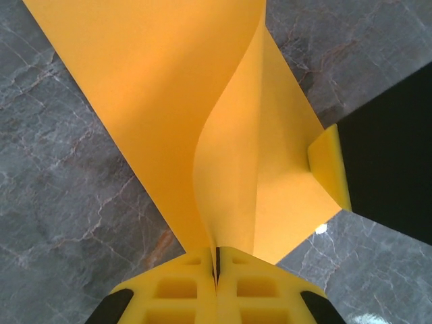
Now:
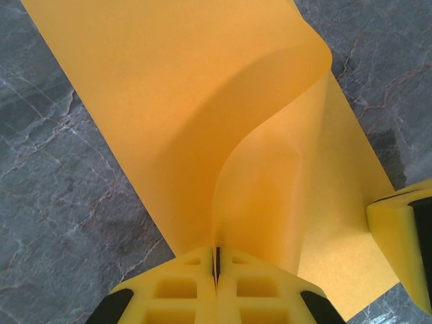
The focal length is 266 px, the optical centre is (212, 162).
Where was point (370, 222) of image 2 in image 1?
[311, 163]
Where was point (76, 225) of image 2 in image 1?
[58, 160]
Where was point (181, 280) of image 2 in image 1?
on the gripper
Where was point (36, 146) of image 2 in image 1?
[22, 90]
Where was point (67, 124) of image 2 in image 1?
[50, 72]
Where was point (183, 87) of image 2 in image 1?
[154, 46]
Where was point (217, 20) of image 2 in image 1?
out of view
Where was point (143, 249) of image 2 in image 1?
[119, 183]
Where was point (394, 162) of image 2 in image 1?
[330, 117]
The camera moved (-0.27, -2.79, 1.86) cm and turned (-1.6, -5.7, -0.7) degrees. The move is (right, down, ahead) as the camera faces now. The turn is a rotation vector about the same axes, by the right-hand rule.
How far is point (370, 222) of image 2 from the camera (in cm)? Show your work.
In image 1: (311, 163)
Lens distortion: small
Without the rotation = (311, 163) rotated by (1.6, 5.7, 0.7) degrees = (342, 157)
Parallax in y = 157 - 222 = -65 px
Pixels from centre = 157 - 162 = -5 px
Depth = (focal length · move down - pixels from centre · move ahead) / parallax = (266 · (-2.79) - (-5) · 1.86) / (-65) = (-742.14 - (-9.3)) / (-65) = -732.84 / (-65) = 11.3 cm
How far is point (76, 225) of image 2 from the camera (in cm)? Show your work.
In image 1: (58, 160)
Lens distortion: small
Without the rotation = (58, 160) rotated by (1.6, 5.7, 0.7) degrees = (92, 151)
Parallax in y = 151 - 225 = -74 px
Pixels from centre = 151 - 162 = -11 px
Depth = (focal length · move down - pixels from centre · move ahead) / parallax = (266 · (-2.79) - (-11) · 1.86) / (-74) = (-742.14 - (-20.46)) / (-74) = -721.68 / (-74) = 9.8 cm
